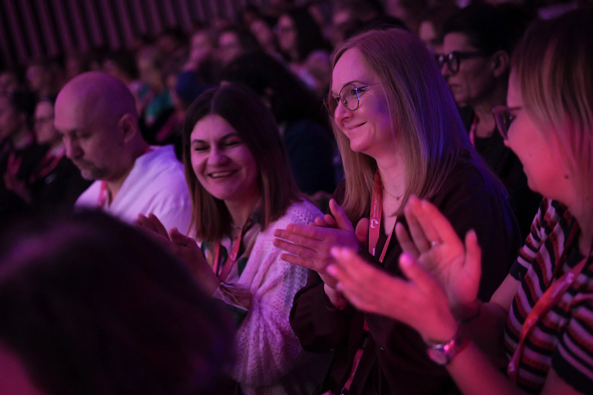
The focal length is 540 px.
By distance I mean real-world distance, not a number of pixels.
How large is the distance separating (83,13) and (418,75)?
31.6ft

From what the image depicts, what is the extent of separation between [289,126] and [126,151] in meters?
0.88

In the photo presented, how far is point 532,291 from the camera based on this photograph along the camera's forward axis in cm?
105

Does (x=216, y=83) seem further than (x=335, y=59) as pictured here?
Yes

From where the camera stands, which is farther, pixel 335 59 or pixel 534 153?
pixel 335 59

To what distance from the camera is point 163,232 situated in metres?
1.76

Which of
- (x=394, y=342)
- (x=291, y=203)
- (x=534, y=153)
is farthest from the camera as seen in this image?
(x=291, y=203)

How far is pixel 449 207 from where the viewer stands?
1.40m

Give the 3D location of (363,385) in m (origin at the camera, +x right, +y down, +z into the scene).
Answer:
(0.18, 0.52, 1.48)

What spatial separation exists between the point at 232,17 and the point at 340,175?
625cm

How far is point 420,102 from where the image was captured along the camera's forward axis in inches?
60.1

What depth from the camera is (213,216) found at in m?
2.11

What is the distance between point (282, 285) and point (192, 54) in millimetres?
4273

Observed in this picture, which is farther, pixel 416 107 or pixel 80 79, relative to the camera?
pixel 80 79

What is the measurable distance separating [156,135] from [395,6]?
263 cm

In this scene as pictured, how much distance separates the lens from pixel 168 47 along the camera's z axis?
6836 millimetres

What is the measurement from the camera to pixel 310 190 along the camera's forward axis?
2.89m

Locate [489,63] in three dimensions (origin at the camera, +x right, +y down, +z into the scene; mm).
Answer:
(835, -580, 2332)

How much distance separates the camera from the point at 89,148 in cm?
264

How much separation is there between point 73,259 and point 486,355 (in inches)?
32.4

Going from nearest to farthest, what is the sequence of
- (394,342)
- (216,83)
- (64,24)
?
1. (394,342)
2. (216,83)
3. (64,24)

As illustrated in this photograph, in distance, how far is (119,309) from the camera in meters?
0.68

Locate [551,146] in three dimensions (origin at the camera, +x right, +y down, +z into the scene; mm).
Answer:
(432, -87, 912)
